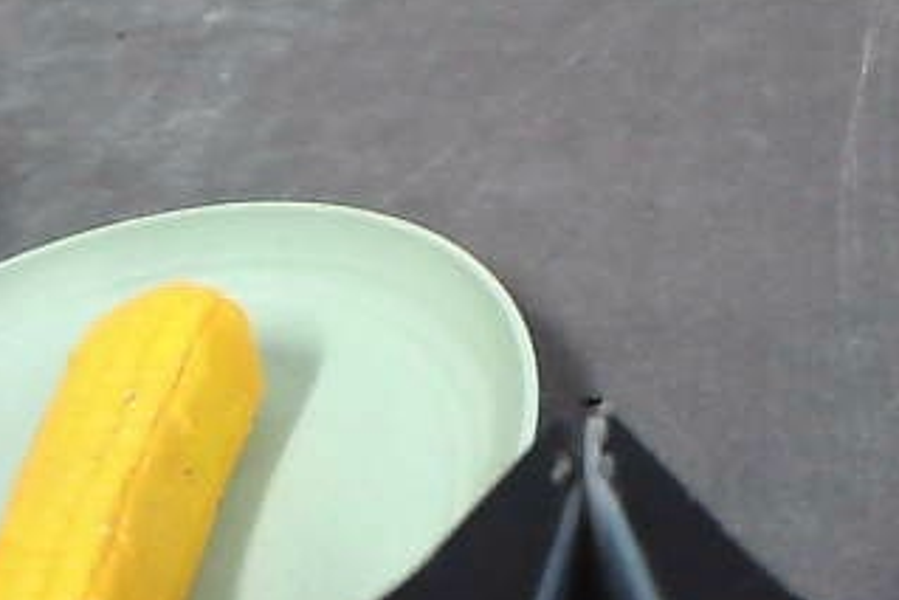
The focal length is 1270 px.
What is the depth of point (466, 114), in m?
0.445
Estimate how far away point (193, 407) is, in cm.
28.5
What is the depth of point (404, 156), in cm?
42.7
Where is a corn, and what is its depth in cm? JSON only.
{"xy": [116, 494], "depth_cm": 25.6}
